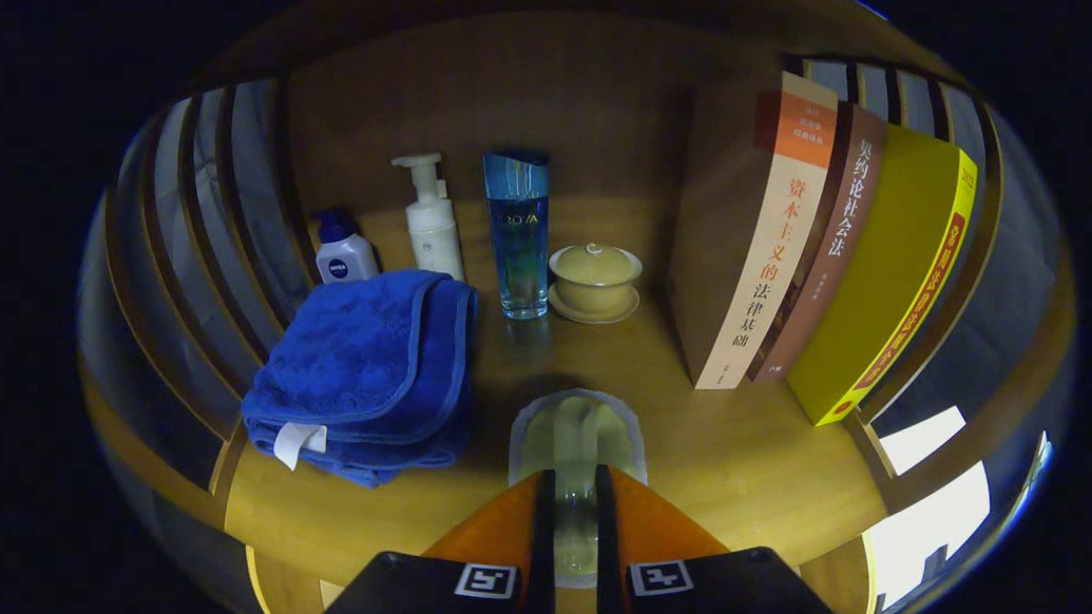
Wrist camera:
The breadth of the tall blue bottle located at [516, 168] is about 4.7 cm.
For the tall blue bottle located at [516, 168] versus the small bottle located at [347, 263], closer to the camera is the tall blue bottle.
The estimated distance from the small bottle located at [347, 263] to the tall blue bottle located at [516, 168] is 20.6 cm.
